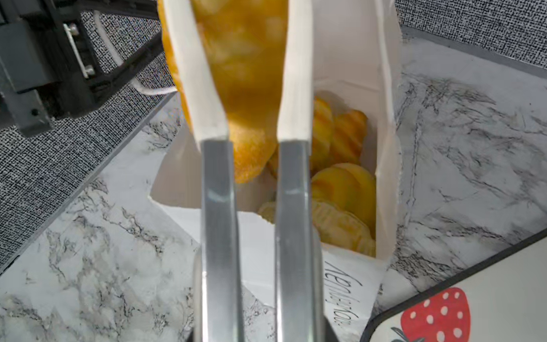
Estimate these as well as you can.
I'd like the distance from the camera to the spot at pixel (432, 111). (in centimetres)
Around 46.0 cm.
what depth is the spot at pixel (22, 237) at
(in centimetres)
About 55.6 cm from the camera.
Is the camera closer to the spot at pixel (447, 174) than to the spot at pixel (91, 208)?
yes
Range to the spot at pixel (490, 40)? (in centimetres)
49.4 cm.
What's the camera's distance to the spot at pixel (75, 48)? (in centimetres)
Approximately 16.3 cm.
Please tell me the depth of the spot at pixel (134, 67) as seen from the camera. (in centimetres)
Maybe 18.5 cm.
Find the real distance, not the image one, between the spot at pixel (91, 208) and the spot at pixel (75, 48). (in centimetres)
Around 40.4 cm.
